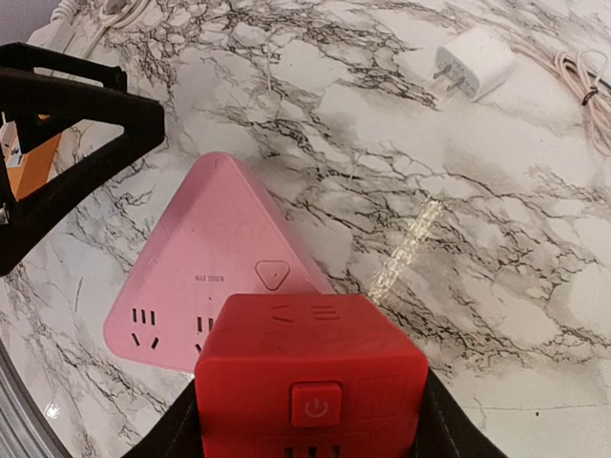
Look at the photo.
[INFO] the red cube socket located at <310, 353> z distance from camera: 2.9 inches
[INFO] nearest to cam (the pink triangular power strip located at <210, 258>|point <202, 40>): the pink triangular power strip located at <210, 258>
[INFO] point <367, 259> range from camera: 7.2 inches
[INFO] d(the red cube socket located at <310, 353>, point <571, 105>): 10.3 inches
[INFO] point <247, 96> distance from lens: 8.9 inches
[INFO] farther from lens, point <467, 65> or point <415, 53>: point <415, 53>
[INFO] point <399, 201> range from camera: 7.4 inches
